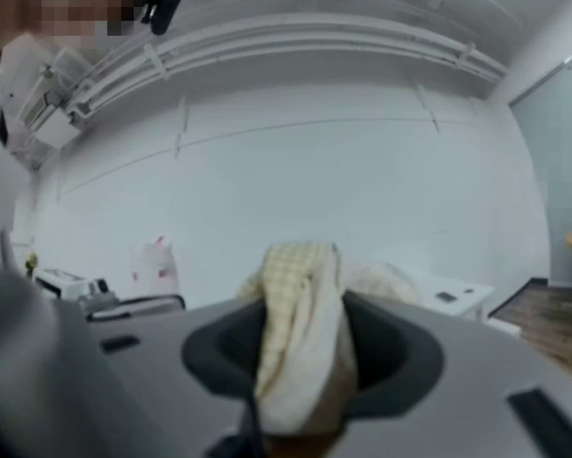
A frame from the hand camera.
How far away does pixel x=167, y=270 sit from the point where this was shot?
1: 1.8 metres
2: 1.3 metres
3: 2.7 metres
4: 3.9 metres
2: 1.3 metres
For this photo, is pixel x=418, y=172 or pixel x=178, y=182 closer to the camera?
1: pixel x=418, y=172
2: pixel x=178, y=182
1: pixel x=418, y=172
Work out how far pixel x=341, y=81 is from the camera's viewpoint.
1: 1.3 metres
2: 2.2 metres
3: 3.9 metres
1: 1.3 metres
